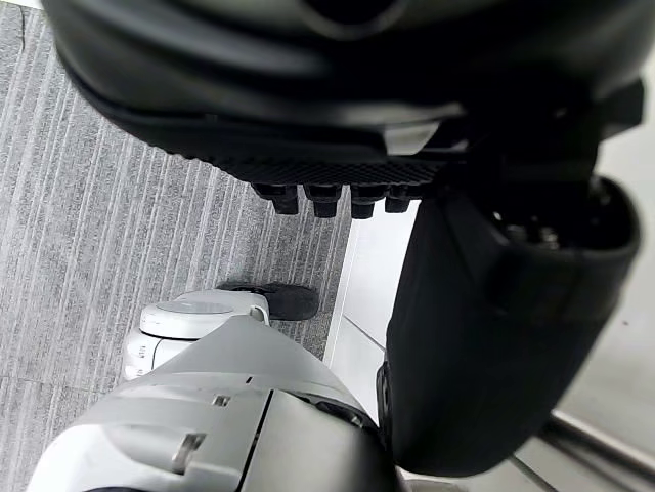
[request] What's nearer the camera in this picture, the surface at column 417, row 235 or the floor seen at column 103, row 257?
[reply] surface at column 417, row 235
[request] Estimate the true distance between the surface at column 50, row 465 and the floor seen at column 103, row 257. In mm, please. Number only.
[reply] 546
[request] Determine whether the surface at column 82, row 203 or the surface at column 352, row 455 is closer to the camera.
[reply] surface at column 352, row 455
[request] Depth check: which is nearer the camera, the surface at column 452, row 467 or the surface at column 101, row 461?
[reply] surface at column 452, row 467
